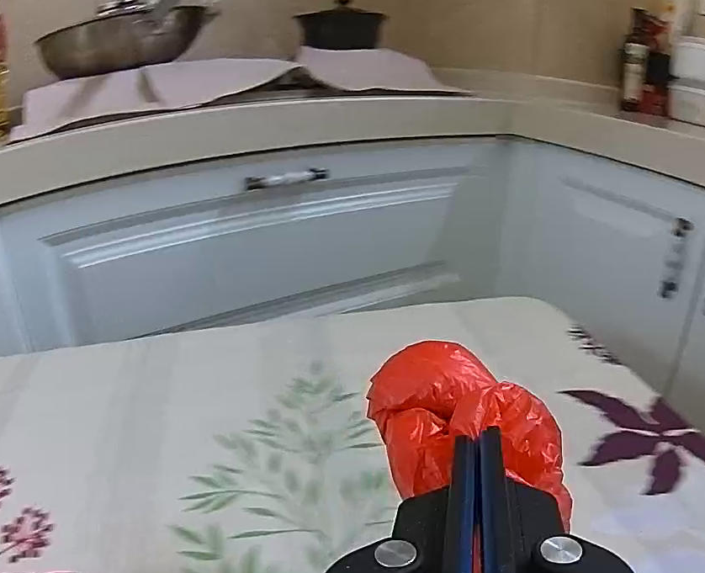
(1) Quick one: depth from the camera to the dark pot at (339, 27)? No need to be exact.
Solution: 36 inches
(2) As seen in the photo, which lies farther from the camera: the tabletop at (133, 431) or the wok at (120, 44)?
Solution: The wok
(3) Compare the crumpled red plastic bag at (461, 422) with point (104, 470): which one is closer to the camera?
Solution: The crumpled red plastic bag at (461, 422)
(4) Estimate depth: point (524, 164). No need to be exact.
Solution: 33 inches
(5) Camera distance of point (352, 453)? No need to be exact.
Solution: 12 inches
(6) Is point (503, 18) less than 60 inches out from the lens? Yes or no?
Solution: Yes
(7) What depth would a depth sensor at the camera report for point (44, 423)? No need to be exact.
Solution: 14 inches
